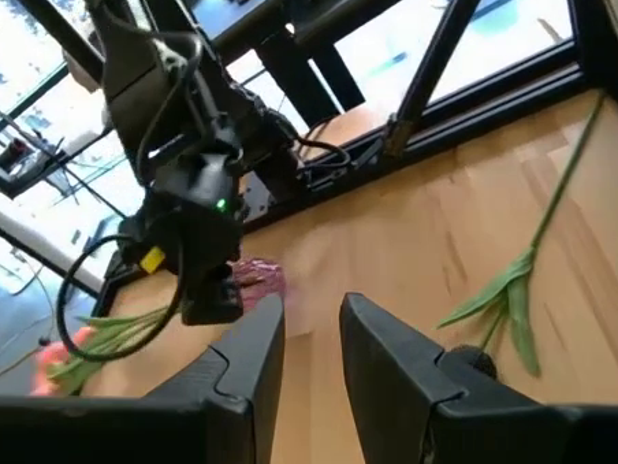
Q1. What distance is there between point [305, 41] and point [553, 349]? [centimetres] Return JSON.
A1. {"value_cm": 69.2}

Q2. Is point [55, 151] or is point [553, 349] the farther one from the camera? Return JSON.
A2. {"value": "point [55, 151]"}

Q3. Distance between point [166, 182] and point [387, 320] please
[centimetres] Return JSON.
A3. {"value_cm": 25.4}

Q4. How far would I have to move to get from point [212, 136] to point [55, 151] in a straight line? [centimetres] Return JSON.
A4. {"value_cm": 197.8}

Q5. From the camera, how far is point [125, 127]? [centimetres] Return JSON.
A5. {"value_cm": 33.7}

